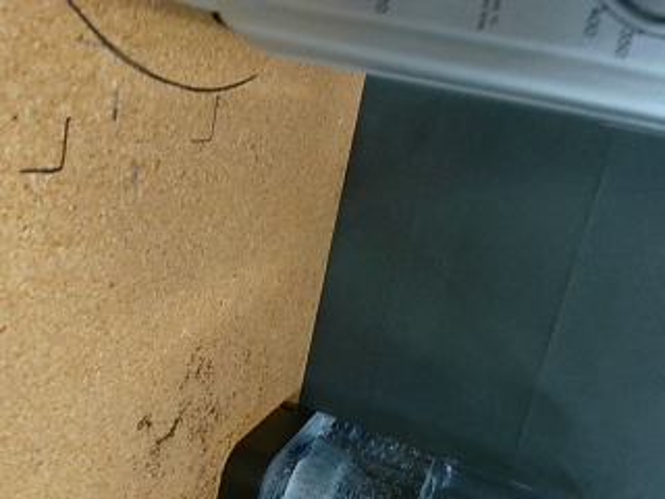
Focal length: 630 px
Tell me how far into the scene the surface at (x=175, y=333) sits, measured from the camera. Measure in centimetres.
33.6 centimetres

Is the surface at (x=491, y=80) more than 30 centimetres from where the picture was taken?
No

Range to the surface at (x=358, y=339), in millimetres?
558 millimetres

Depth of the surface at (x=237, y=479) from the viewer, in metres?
0.450 metres

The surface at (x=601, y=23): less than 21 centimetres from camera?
Yes

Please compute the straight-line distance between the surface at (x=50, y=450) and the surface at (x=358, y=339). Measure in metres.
0.324 metres

